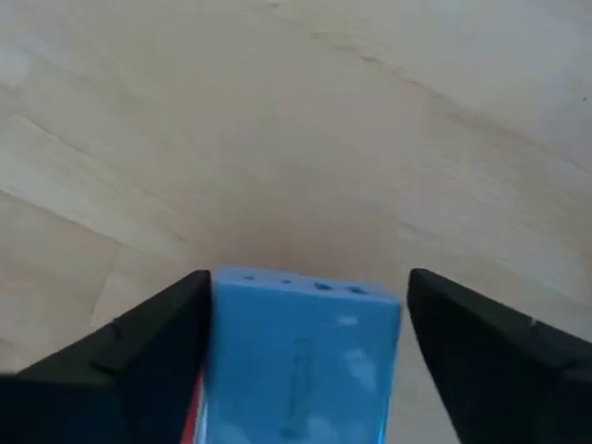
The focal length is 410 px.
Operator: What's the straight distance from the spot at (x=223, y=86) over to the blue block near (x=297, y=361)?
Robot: 10 centimetres
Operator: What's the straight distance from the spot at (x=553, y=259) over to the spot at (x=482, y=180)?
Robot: 4 centimetres
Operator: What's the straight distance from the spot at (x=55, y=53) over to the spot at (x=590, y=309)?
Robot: 22 centimetres
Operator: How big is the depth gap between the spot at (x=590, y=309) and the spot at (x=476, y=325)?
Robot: 8 centimetres
